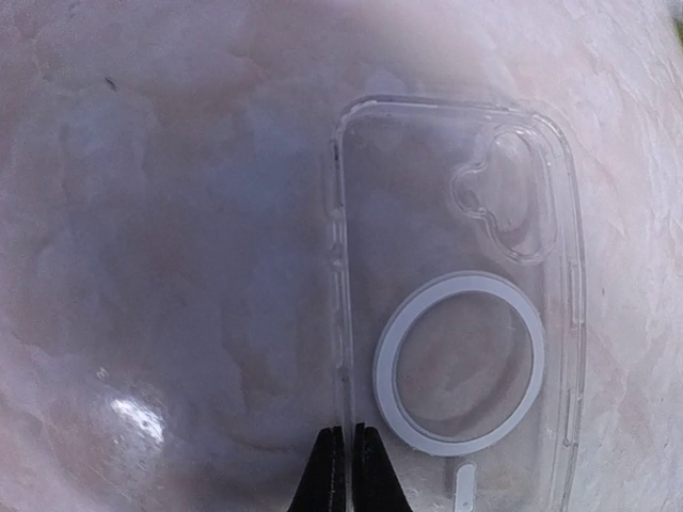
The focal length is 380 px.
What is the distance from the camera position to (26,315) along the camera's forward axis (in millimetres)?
77

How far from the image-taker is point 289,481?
0.306 feet

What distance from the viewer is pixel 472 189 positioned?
0.111 metres

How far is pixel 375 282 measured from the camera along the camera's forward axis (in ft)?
0.336

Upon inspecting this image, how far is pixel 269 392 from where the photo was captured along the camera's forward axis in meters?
0.093

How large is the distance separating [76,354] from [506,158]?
0.143m

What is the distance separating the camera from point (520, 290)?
0.371ft

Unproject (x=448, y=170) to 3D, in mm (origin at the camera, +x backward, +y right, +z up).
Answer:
(-110, 32, 26)

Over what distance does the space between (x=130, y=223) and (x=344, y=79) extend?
0.236ft

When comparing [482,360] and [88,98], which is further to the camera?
[482,360]

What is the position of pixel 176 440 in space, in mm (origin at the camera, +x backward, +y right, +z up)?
(-86, -45, -49)

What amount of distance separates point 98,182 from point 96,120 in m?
0.019

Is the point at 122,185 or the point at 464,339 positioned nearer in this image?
the point at 122,185

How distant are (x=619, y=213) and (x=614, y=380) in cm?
7.1

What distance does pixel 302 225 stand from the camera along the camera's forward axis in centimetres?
9.8

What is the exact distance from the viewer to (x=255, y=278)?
0.309ft
